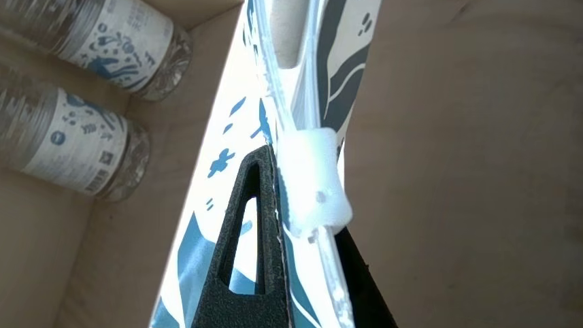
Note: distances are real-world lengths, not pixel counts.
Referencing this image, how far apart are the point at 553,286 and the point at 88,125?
0.285 metres

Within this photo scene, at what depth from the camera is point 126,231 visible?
1.075ft

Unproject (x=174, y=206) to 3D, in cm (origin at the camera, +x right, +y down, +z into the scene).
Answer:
(-8.0, 2.9, 29.5)

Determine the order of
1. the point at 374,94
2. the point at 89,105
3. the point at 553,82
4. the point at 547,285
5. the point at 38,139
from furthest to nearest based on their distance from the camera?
the point at 89,105 → the point at 38,139 → the point at 374,94 → the point at 553,82 → the point at 547,285

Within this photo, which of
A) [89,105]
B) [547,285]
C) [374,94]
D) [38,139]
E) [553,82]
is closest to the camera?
[547,285]

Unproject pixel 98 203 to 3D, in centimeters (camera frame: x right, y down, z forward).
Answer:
(-17.4, 3.5, 38.1)

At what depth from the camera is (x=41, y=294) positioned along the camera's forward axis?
35.1 cm

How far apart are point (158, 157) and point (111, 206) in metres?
0.070

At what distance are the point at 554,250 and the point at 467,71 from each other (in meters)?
0.076

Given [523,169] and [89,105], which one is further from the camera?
[89,105]

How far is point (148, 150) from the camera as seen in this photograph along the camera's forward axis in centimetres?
34.6

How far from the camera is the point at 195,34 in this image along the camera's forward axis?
1.205ft

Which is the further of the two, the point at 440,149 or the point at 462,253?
the point at 440,149

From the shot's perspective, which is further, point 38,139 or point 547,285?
point 38,139

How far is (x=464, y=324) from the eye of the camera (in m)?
0.155

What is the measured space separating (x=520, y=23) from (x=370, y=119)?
2.68 inches

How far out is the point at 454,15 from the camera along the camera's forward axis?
204mm

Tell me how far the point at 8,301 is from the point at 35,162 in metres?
0.132

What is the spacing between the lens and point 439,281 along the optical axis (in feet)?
0.540

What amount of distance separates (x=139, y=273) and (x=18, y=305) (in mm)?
134

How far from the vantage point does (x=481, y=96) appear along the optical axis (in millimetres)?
182

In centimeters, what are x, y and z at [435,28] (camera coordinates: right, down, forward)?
(6.3, -6.0, 20.7)

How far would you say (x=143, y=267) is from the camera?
293 millimetres
